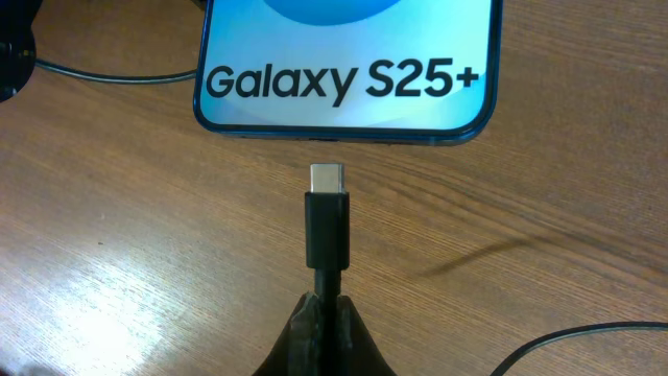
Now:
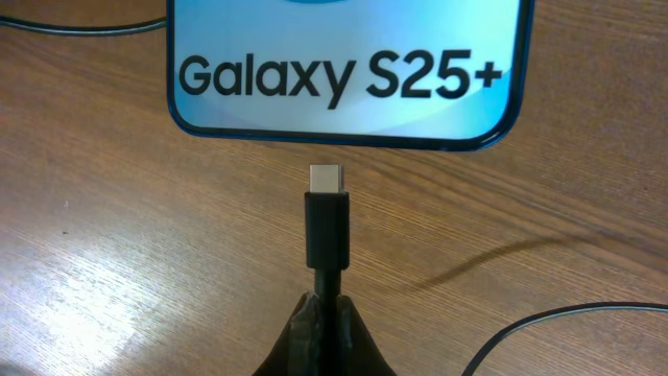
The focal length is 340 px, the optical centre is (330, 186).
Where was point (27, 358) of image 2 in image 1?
[60, 361]
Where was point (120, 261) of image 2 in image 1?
[150, 271]
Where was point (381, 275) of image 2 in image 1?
[396, 287]
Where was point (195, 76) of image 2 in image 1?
moved
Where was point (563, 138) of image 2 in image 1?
[568, 160]
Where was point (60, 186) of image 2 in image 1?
[97, 200]
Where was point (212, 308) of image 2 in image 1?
[235, 317]
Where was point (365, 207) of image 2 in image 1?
[382, 223]
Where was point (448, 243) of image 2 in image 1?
[460, 258]
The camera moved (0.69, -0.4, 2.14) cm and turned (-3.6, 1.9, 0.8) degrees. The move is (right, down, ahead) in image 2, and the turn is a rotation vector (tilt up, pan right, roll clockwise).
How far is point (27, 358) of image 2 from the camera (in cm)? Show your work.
Match in image 1: (60, 361)
Lens distortion: small
Corrected for the turn = (60, 361) rotated by (3.6, -1.9, -0.8) degrees = (52, 343)
Shift in x = 52 - 27 = 25 px
Pixels from centre = 52 - 330 = -278 px
Depth = (focal length * move right - pixels from centre * move ahead) / shift = (340 * 0.69 - (-278) * 2.14) / 25 = (234.6 - (-594.92)) / 25 = 829.52 / 25 = 33.2 cm
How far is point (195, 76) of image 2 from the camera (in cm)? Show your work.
Match in image 1: it moved, so can't triangulate
Estimated depth ≈ 7.9 cm
